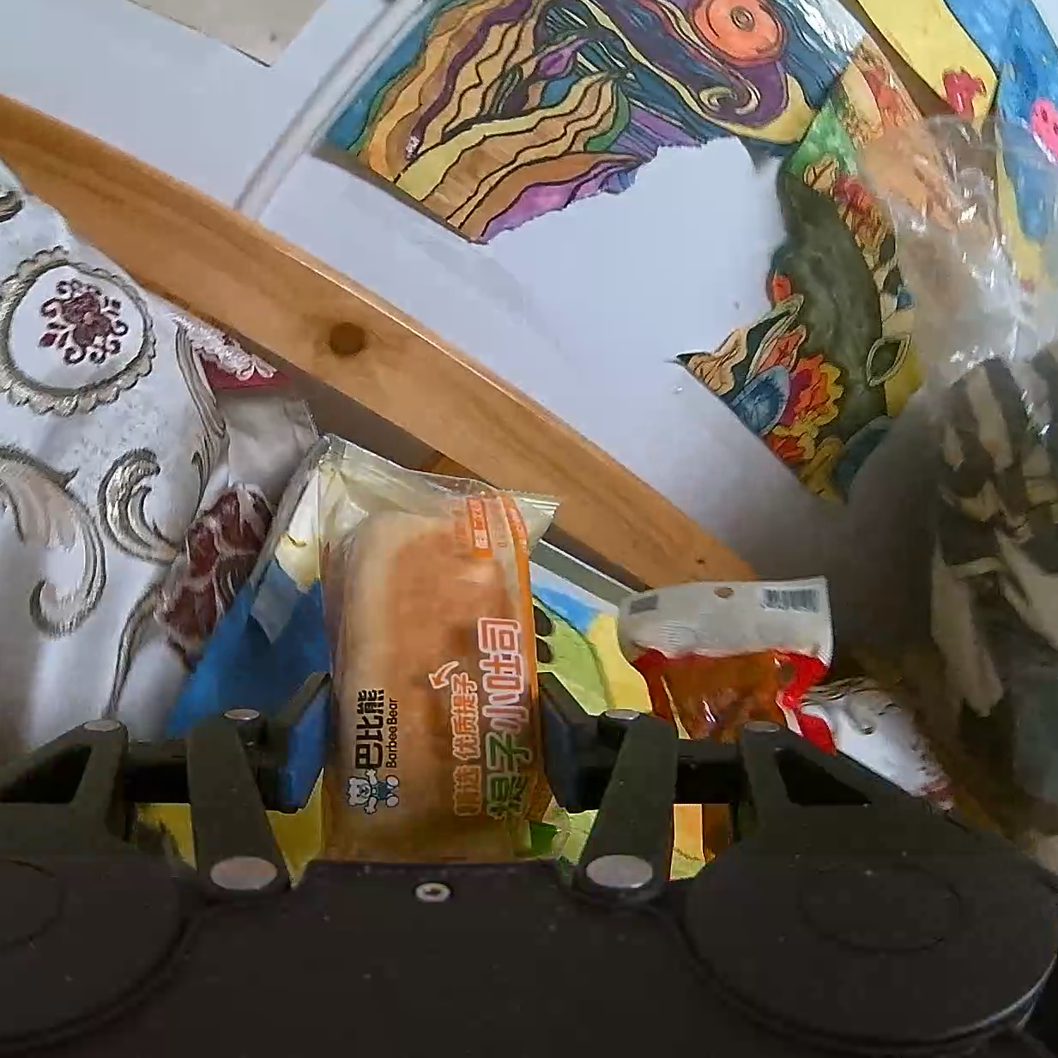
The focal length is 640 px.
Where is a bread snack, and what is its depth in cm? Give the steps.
Pixel: (432, 765)
Opposite edges: (333, 667), (533, 666)
Size in the image = sqrt((533 - 333)^2 + (667 - 666)^2) = 200 px
True size ≈ 4.5 cm
Distance = focal length * true size / size in the image = 640 * 4.5 / 200 = 14.4 cm
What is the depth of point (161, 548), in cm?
21.0
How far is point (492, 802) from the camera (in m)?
0.129
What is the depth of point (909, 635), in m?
0.548
